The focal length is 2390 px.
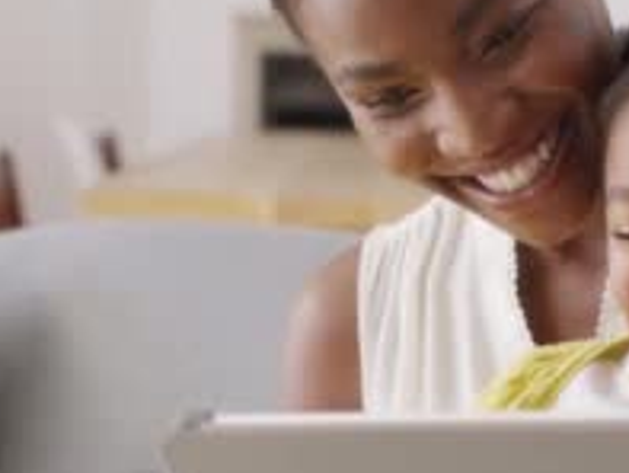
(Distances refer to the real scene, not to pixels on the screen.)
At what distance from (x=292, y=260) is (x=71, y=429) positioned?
0.90 ft

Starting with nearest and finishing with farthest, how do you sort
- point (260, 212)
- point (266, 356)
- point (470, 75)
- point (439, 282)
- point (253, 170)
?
point (470, 75), point (439, 282), point (266, 356), point (260, 212), point (253, 170)

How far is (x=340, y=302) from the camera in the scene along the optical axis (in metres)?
1.70

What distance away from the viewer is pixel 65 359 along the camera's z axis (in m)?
2.32

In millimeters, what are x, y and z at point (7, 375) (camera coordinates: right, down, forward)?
(-301, 136, 2360)

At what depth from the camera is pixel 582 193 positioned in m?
1.51

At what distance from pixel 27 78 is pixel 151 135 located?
18.0 inches

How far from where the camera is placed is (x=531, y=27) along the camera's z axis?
143 cm

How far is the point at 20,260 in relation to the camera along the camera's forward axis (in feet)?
7.92

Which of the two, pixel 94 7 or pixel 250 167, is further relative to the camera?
pixel 94 7

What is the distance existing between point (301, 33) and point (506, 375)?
250 mm

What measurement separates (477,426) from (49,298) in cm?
131

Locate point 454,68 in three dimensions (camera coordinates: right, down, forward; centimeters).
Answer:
(8, -10, 141)

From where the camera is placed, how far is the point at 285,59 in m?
8.12

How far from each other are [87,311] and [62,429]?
12cm

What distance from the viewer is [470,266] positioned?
1675 mm

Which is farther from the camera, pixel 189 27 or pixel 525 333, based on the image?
pixel 189 27

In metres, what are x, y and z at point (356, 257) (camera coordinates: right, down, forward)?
(0.03, 0.01, 1.72)

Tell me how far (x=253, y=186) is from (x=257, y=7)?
3.98m

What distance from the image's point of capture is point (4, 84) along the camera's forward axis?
26.2 ft

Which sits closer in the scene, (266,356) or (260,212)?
(266,356)

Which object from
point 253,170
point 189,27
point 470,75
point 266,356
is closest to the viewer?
point 470,75

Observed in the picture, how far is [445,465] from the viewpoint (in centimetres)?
111
